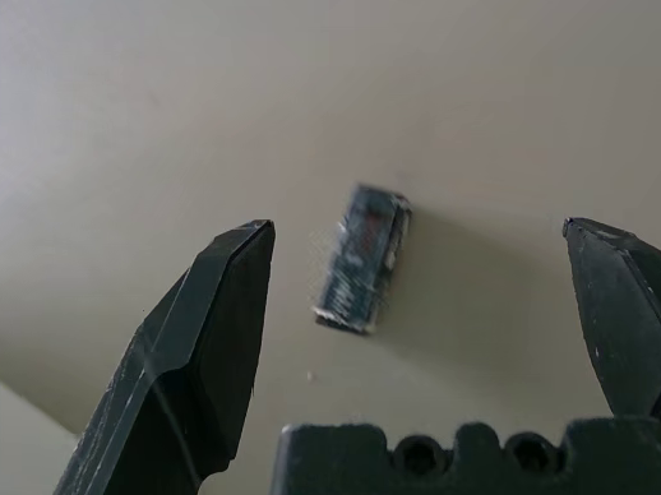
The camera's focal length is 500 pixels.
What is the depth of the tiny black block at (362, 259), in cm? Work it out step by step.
Actual span: about 1.9 cm
Endpoints: (334, 249), (393, 270)
Span in pixels = sqrt((393 - 334)^2 + (270 - 249)^2) = 63 px
Distance = focal length * actual span / span in pixels = 500 * 1.9 / 63 = 15.1 cm
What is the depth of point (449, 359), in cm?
14.7
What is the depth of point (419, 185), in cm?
16.1
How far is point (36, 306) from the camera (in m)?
0.185
